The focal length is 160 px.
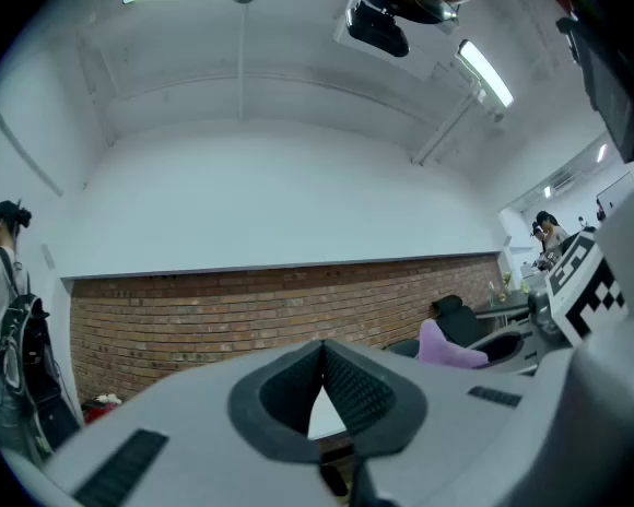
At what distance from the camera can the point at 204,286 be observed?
0.927m

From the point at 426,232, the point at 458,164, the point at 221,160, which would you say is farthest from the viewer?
the point at 458,164

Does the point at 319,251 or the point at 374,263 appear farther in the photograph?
the point at 374,263

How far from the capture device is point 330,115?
5.013 ft

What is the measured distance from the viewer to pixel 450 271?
148.4 centimetres

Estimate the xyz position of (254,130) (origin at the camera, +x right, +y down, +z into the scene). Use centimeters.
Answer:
(-62.4, -122.5, 136.4)

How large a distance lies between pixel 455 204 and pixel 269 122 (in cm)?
251.3

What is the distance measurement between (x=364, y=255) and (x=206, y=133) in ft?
6.074

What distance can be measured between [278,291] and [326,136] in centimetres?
166.2

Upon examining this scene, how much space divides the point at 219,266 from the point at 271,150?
1097 millimetres

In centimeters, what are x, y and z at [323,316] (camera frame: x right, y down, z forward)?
(3.9, 41.6, 103.5)

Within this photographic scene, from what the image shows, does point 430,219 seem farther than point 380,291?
Yes

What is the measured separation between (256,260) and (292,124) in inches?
62.40

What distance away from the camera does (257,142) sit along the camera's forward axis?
130.9cm

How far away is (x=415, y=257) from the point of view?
126.4 cm

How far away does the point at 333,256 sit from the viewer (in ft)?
3.487

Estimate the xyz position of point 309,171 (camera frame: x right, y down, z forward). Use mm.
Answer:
(-61, -700, 1308)

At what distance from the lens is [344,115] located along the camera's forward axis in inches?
60.37

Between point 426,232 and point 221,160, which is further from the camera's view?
point 426,232

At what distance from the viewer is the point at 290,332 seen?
950 millimetres

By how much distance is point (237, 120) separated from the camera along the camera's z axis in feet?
4.531

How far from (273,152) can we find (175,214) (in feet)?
3.076

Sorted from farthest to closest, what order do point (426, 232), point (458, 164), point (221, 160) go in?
point (458, 164) → point (426, 232) → point (221, 160)
